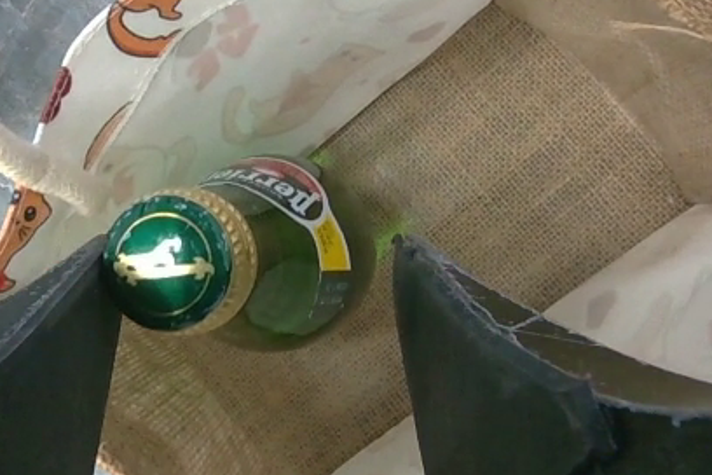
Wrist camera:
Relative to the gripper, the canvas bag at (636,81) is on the right.
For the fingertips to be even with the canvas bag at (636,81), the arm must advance 3.9 inches.
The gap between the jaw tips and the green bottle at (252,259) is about 0.4 inches.
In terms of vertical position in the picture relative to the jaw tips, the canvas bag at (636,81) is further up.
